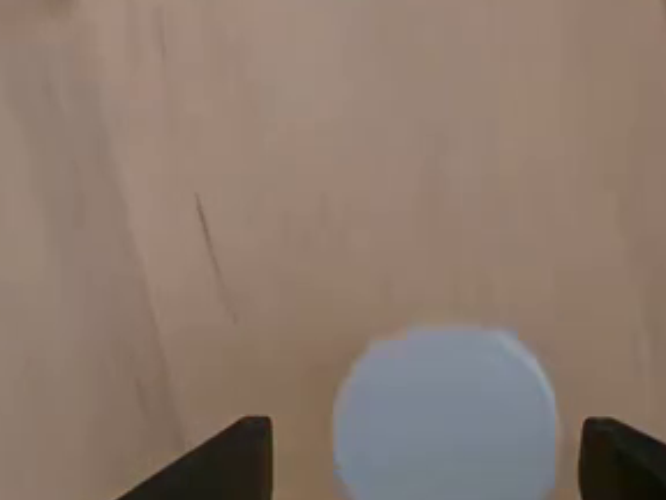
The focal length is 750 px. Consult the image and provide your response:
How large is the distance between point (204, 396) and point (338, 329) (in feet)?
0.09

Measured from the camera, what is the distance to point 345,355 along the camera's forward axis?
142 millimetres

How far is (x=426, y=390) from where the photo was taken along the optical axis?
0.282 feet

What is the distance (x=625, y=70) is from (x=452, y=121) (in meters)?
0.04

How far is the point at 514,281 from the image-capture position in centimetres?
14.3

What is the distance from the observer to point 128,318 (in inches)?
5.62

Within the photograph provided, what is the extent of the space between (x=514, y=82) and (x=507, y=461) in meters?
0.09

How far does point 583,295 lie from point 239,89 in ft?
0.25

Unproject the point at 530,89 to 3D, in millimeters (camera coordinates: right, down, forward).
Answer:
(39, -31, 148)

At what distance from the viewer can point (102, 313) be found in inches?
5.62

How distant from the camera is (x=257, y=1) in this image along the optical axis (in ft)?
0.49

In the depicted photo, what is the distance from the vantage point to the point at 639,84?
0.15 meters

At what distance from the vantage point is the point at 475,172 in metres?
0.15

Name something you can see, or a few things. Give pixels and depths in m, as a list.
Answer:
- round white cap (445, 440): 0.086 m

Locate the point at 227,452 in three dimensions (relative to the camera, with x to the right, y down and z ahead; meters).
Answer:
(-0.013, 0.024, 0.088)
